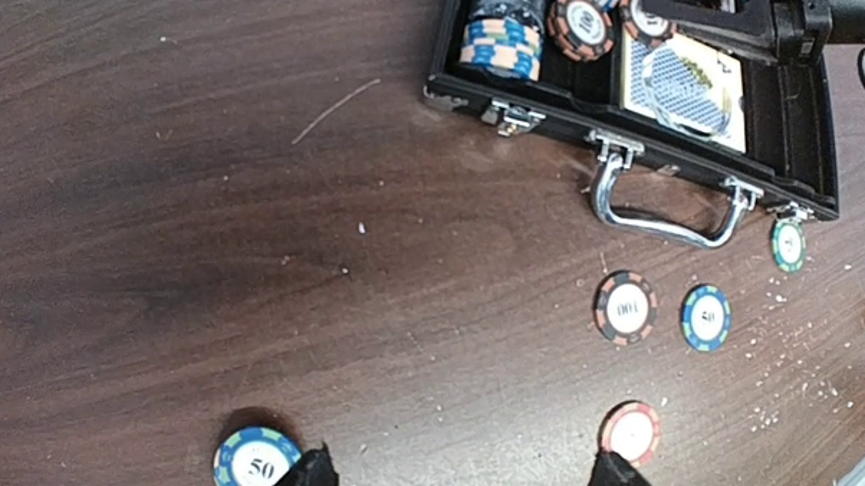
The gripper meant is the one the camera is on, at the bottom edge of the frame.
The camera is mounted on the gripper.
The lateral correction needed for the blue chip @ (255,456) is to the left.
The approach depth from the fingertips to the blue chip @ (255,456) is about 0.064 m.
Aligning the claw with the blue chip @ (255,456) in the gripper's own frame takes 0.092 m left and 0.084 m down.
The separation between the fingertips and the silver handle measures 0.251 m.
